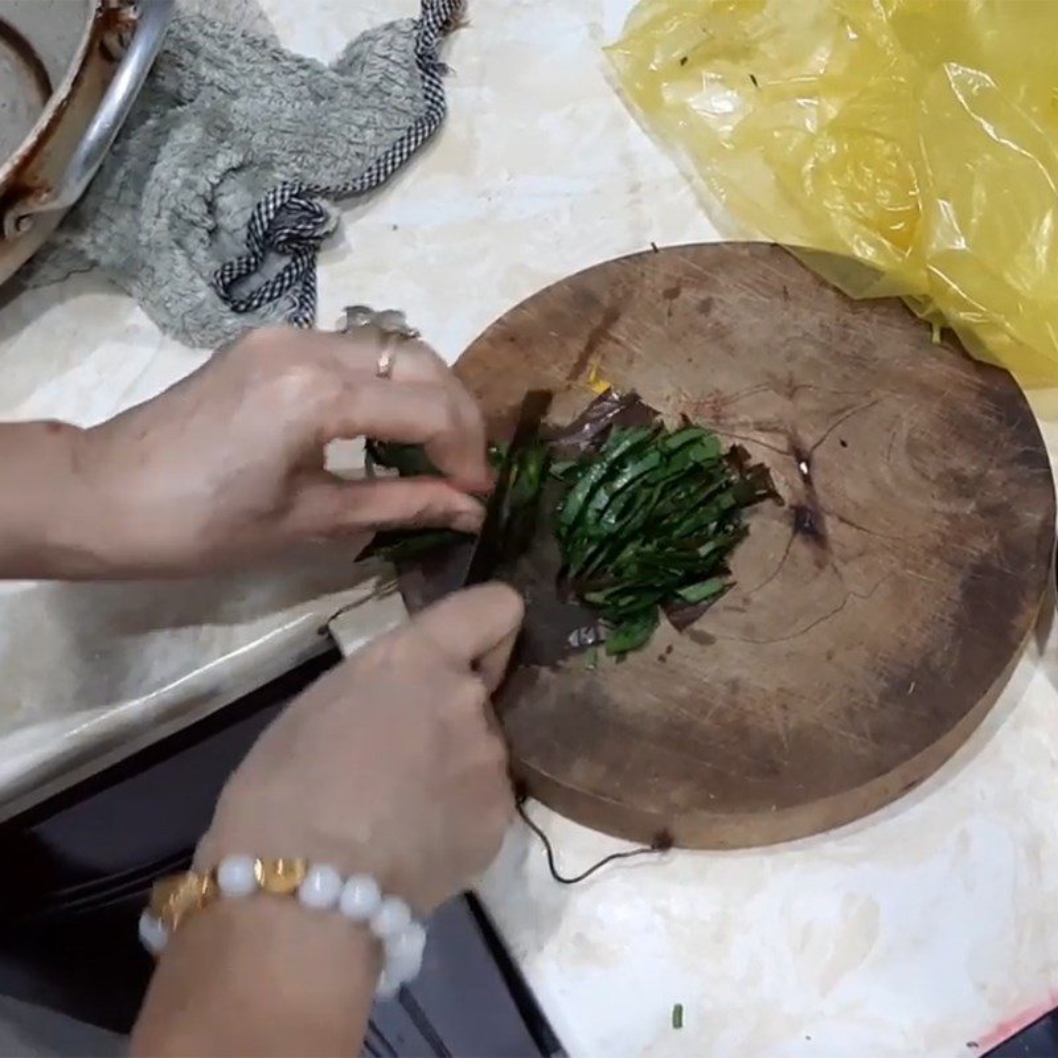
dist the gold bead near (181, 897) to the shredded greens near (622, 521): 21.7 centimetres
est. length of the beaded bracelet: 7.8 centimetres
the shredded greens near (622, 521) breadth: 8.0 centimetres
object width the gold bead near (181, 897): 1.2 centimetres
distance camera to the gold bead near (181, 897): 57.6 centimetres
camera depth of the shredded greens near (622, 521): 70.9 centimetres
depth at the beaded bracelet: 56.9 centimetres
